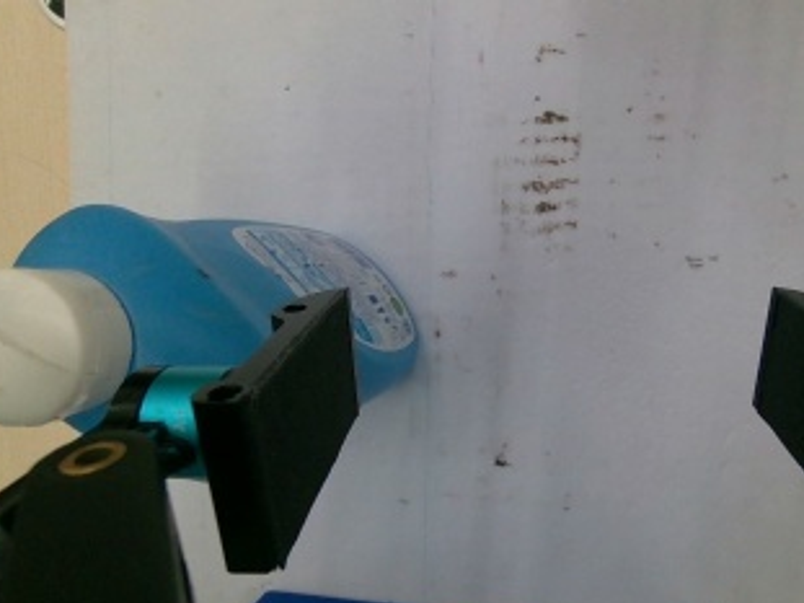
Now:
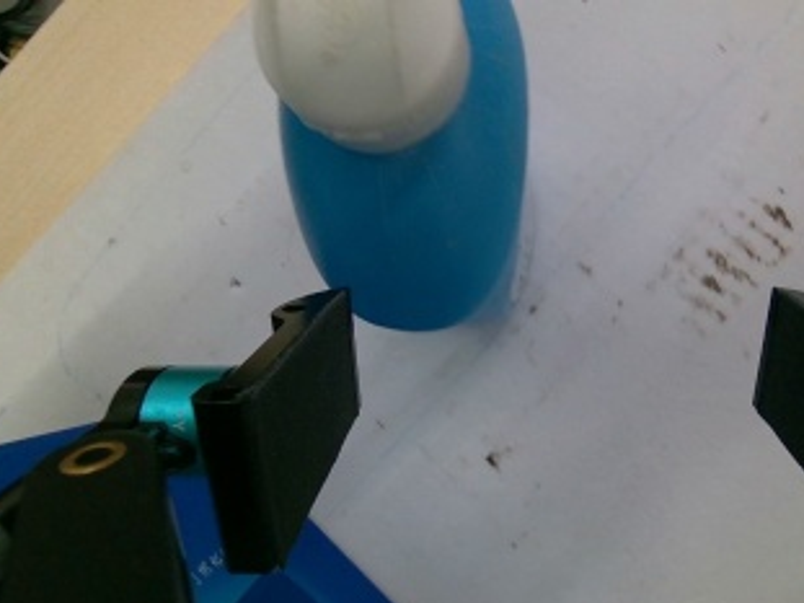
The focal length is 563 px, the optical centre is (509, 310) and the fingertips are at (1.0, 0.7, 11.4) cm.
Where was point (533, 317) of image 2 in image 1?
[442, 338]
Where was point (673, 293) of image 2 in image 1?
[524, 237]
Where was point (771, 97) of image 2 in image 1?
[474, 35]
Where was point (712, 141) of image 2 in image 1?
[458, 106]
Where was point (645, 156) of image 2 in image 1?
[421, 159]
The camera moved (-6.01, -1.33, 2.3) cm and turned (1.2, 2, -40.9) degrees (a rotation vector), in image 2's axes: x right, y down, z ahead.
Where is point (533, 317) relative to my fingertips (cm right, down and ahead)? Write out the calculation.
Same point in image 1: (442, 338)
Lens distortion: small
Without the rotation = (442, 338) rotated by (-1.2, -2, 40.9) degrees = (418, 291)
Parallax in x = 418 - 533 = -115 px
Pixels from centre = 418 - 509 = -91 px
Depth = (focal length * move right - pixels from centre * move ahead) / parallax = (563 * (-6.01) - (-91) * 2.3) / (-115) = (-3383.63 - (-209.3)) / (-115) = -3174.33 / (-115) = 27.6 cm
Right of the camera = (x - centre x) * depth / focal length = (533 - 509) * 27.6 / 563 = 1.2 cm
Down from the camera = (y - centre y) * depth / focal length = (317 - 310) * 27.6 / 563 = 0.3 cm
From the fingertips = (right, down, depth) - fingertips = (1.2, 0.3, 27.6) - (1.0, 0.7, 11.4) = (0.2, -0.4, 16.2) cm
Between the fingers? no
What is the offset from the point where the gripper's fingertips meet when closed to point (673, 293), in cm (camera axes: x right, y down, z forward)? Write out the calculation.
Same point in image 1: (524, 237)
Lens distortion: small
Without the rotation = (524, 237) rotated by (-1.2, -2, 40.9) degrees = (546, 269)
Parallax in x = 546 - 673 = -127 px
Pixels from centre = 546 - 509 = 37 px
Depth = (focal length * move right - pixels from centre * move ahead) / parallax = (563 * (-6.01) - 37 * 2.3) / (-127) = (-3383.63 - 85.1) / (-127) = -3468.73 / (-127) = 27.3 cm
Right of the camera = (x - centre x) * depth / focal length = (673 - 509) * 27.3 / 563 = 8.0 cm
Down from the camera = (y - centre y) * depth / focal length = (293 - 310) * 27.3 / 563 = -0.8 cm
From the fingertips = (right, down, depth) - fingertips = (8.0, -0.8, 27.3) - (1.0, 0.7, 11.4) = (7.0, -1.5, 15.9) cm
Between the fingers? no
